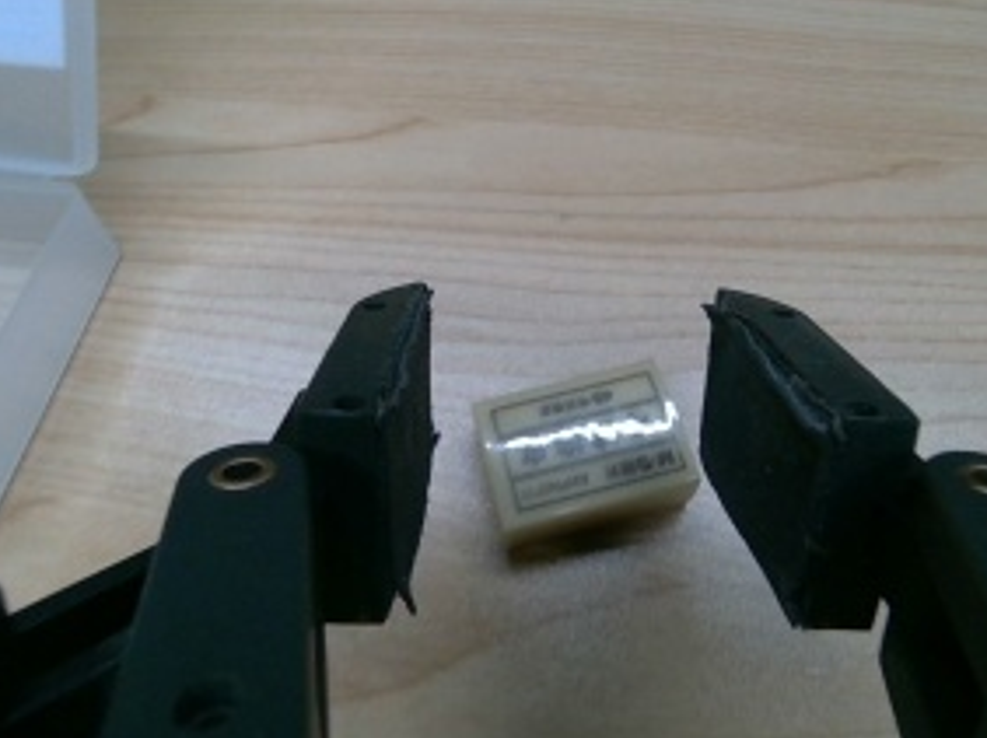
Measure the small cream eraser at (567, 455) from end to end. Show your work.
Actual size ~ 3.2 cm
Endpoints: (489, 474), (680, 429)
Size in the image = sqrt((680 - 489)**2 + (474 - 429)**2) = 196 px
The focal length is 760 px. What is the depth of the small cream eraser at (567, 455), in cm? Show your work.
Distance from the camera = focal length * actual size / size in the image = 760 * 3.2 / 196 = 12.4 cm
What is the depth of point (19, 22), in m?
0.14
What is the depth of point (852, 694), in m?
0.11
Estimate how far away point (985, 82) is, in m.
0.18
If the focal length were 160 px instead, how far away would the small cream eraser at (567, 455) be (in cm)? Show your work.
Distance from the camera = focal length * actual size / size in the image = 160 * 3.2 / 196 = 2.6 cm
